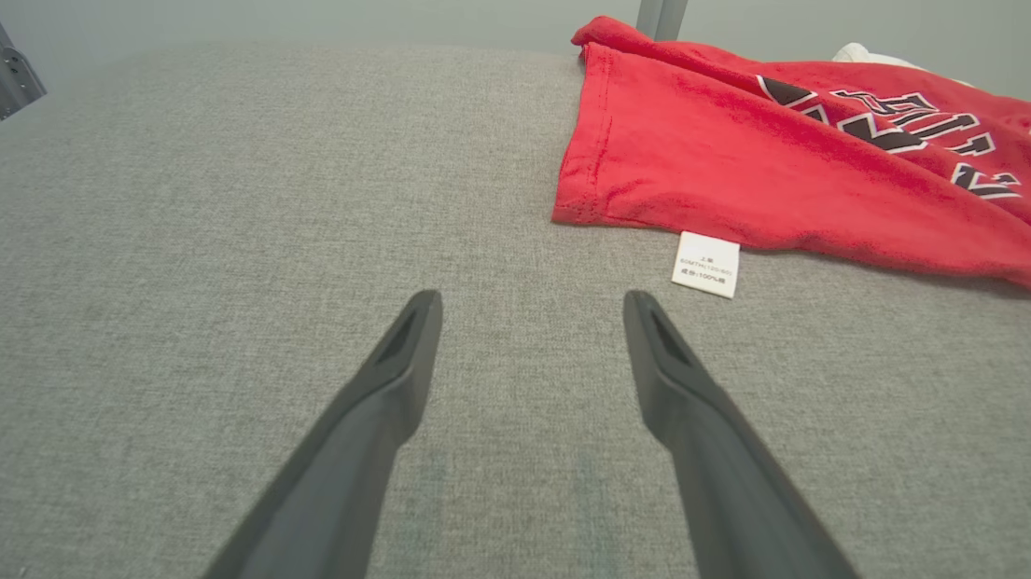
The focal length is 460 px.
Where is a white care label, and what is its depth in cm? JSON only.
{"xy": [707, 255], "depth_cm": 20.1}
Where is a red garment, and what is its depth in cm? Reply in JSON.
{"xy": [865, 162], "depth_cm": 24.9}
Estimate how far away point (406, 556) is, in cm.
12.7
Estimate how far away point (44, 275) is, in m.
0.178
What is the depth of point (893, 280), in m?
0.202
